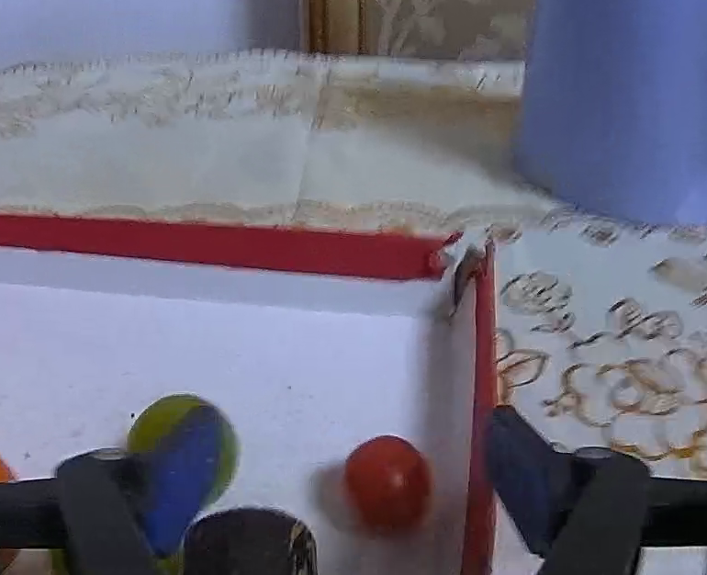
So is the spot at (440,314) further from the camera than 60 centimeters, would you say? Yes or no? No
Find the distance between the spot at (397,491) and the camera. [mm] 185 millimeters
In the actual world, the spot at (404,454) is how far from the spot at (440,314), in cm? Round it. 8 centimeters
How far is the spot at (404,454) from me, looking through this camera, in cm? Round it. 19 centimeters
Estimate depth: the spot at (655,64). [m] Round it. 0.30 meters
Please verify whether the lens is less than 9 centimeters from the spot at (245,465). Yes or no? No
